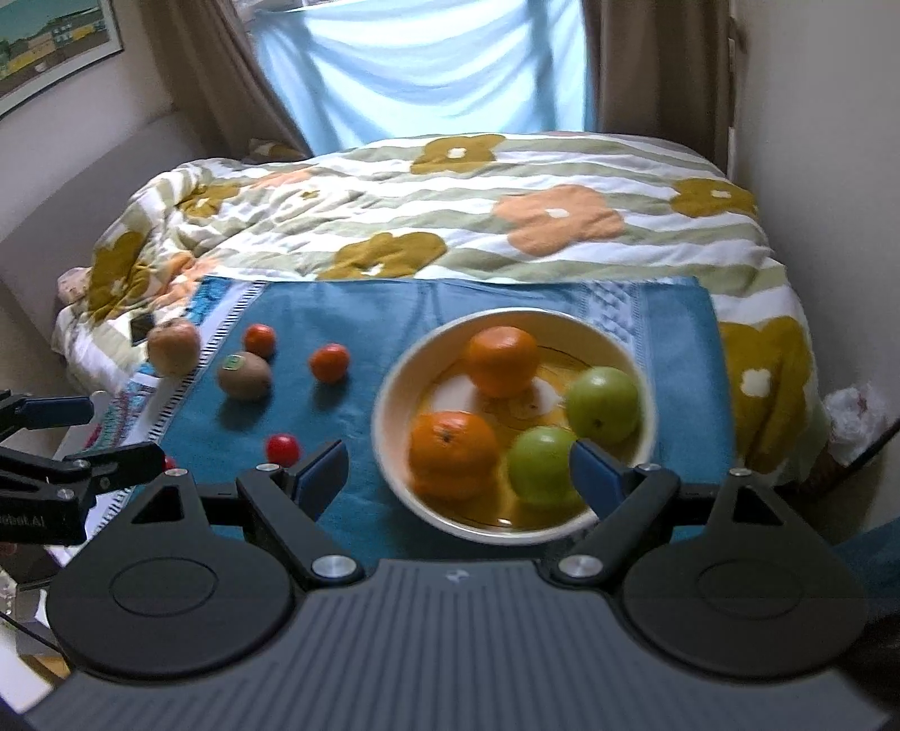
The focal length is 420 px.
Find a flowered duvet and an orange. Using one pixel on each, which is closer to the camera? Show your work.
Flowered duvet: pixel (554, 206), depth: about 87.8 cm
Orange: pixel (454, 450), depth: about 25.2 cm
Depths: 25.2 < 87.8
Closer to the camera: orange
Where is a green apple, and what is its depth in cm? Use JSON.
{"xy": [601, 399], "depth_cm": 26.3}
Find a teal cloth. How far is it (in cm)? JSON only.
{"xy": [667, 323], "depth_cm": 35.5}
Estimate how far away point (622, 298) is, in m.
0.389
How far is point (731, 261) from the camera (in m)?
0.641
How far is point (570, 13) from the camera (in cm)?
108.5
